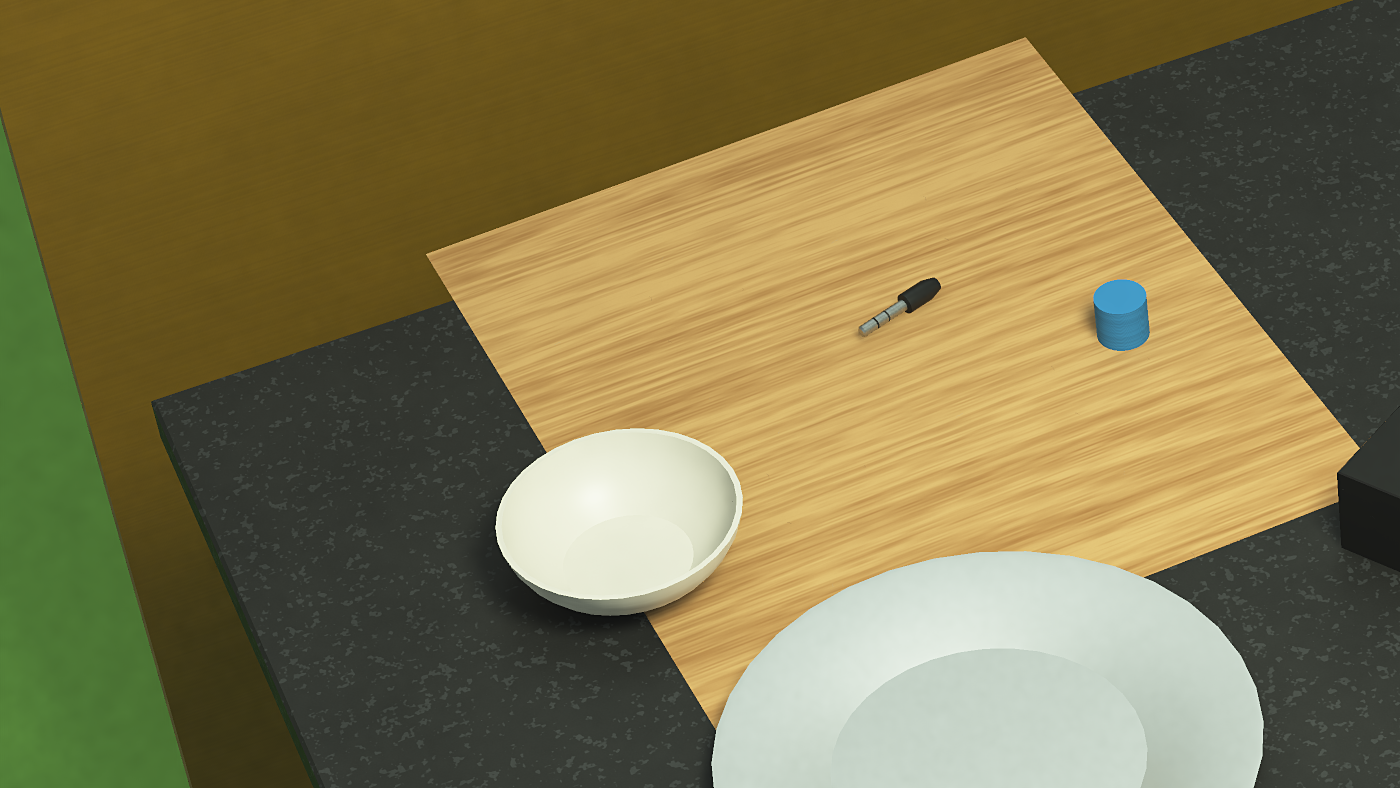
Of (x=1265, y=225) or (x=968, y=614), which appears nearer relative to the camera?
(x=968, y=614)

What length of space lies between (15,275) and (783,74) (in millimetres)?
934

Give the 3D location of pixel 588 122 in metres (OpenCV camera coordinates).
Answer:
(-0.067, -0.163, 2.998)

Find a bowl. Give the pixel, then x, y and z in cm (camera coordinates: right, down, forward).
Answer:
(620,520), at (-4.0, 6.3, 248.9)

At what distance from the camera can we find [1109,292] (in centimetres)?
253.9

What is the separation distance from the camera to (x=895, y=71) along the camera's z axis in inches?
120.35

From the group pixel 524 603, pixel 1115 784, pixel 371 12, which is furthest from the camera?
pixel 371 12

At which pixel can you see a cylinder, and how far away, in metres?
[1121,315], 2.526 metres

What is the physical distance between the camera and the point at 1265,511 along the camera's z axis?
244.0 cm

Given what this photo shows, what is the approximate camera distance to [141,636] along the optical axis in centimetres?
344.6

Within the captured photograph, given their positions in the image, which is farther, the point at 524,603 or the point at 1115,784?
the point at 524,603

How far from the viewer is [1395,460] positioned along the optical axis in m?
2.381

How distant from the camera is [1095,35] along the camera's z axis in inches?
121.86

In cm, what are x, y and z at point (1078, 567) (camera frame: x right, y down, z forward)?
(18.3, 8.4, 240.5)

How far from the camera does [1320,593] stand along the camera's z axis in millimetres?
2393

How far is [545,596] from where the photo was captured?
2.420m

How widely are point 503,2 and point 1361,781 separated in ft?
2.810

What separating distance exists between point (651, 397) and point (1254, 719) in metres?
0.405

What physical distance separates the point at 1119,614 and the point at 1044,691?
55 millimetres
